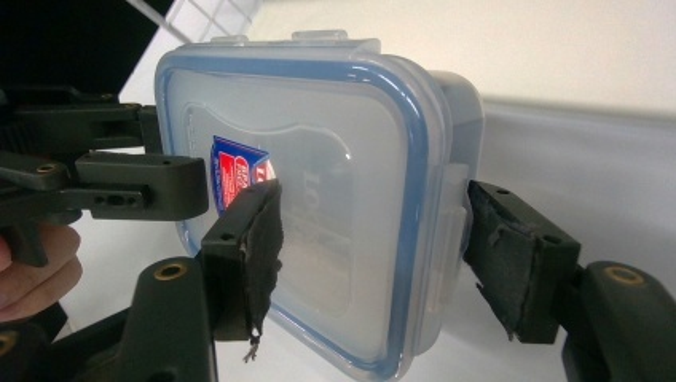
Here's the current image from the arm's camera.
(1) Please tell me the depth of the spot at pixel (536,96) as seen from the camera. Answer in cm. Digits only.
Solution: 15.7
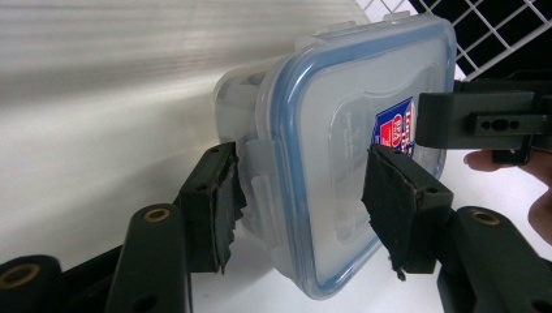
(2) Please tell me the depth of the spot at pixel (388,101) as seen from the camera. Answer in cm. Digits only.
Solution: 11.2
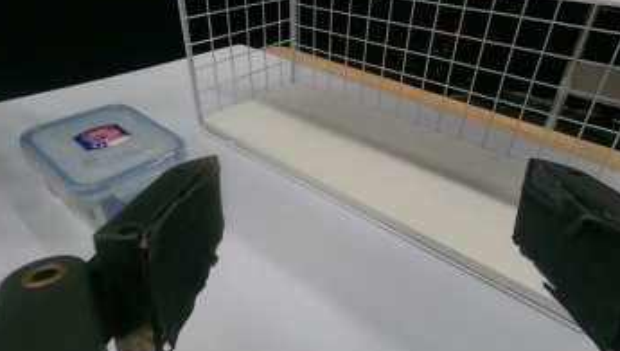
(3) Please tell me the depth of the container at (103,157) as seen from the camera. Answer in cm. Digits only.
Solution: 30.2
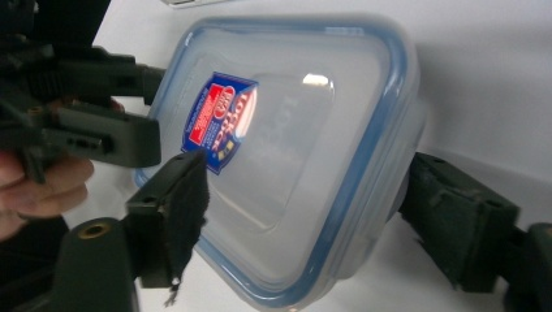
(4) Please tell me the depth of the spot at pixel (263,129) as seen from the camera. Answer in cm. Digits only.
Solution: 9.5
